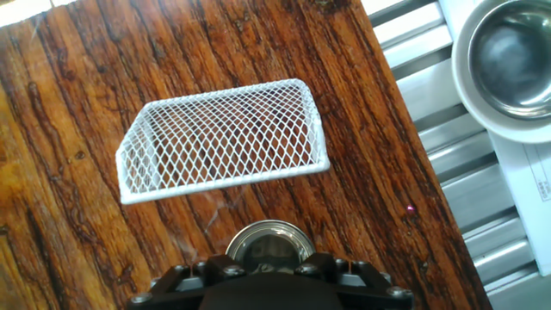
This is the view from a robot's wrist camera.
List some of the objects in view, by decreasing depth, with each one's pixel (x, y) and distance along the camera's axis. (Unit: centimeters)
- white wire mesh basket: [269, 131], 28.0 cm
- stainless steel bowl: [509, 57], 26.9 cm

